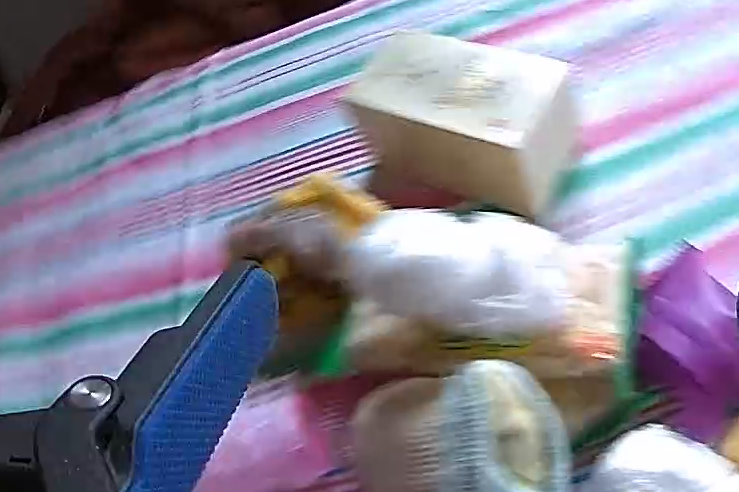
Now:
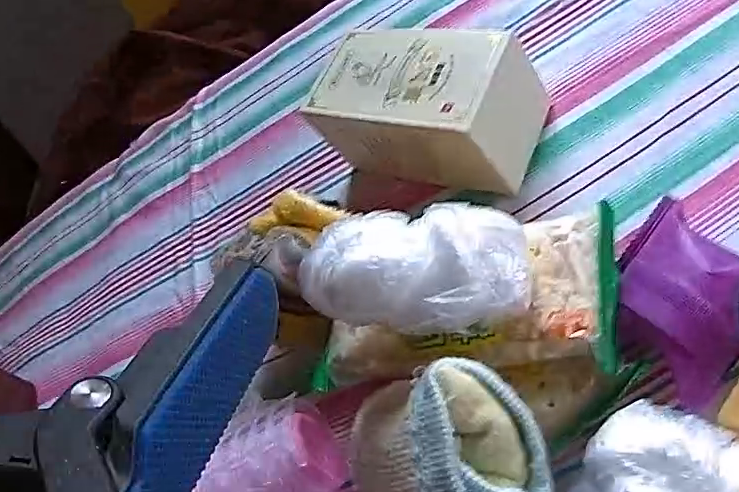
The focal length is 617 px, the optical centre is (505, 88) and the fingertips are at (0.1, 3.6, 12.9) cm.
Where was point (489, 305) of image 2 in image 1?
[531, 316]
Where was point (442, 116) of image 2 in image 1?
[491, 130]
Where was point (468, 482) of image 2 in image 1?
[491, 481]
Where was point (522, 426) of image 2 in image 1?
[547, 433]
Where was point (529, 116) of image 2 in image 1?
[563, 146]
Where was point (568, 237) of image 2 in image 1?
[602, 266]
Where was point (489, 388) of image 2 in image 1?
[522, 394]
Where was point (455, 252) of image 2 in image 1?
[507, 261]
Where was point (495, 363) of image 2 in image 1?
[529, 371]
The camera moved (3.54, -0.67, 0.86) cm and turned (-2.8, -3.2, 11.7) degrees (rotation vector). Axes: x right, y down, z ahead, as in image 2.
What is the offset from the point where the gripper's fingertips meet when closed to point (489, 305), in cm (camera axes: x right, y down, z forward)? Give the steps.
Match in image 1: (531, 316)
Lens distortion: small
With the camera's turn undone = (531, 316) rotated by (2.8, 3.2, -11.7) degrees = (607, 270)
Shift in x = 607 - 489 = 118 px
Pixels from centre = 607 - 505 = 102 px
Depth = (focal length × move right - pixels from centre × move ahead) / shift = (617 × 3.54 - 102 × 0.86) / 118 = (2184.18 - 87.72) / 118 = 2096.46 / 118 = 17.8 cm
Right of the camera ≈ -0.5 cm
Down from the camera ≈ 6.5 cm
Offset = (right, down, depth) - fingertips = (-0.5, 6.5, 17.8) - (0.1, 3.6, 12.9) = (-0.6, 2.9, 4.9) cm
Would the fingertips close on that exact spot? no
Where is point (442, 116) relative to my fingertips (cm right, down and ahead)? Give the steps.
Match in image 1: (491, 130)
Lens distortion: small
With the camera's turn undone = (491, 130) rotated by (2.8, 3.2, -11.7) degrees = (531, 98)
Shift in x = 531 - 442 = 89 px
Pixels from centre = 531 - 505 = 26 px
Depth = (focal length × move right - pixels from centre × move ahead) / shift = (617 × 3.54 - 26 × 0.86) / 89 = (2184.18 - 22.36) / 89 = 2161.82 / 89 = 24.3 cm
Right of the camera = (x - centre x) × depth / focal length = (442 - 505) × 24.3 / 617 = -2.5 cm
Down from the camera = (y - centre y) × depth / focal length = (116 - 88) × 24.3 / 617 = 1.1 cm
Offset = (right, down, depth) - fingertips = (-2.5, 1.1, 24.3) - (0.1, 3.6, 12.9) = (-2.6, -2.5, 11.4) cm
Would the fingertips close on that exact spot? no
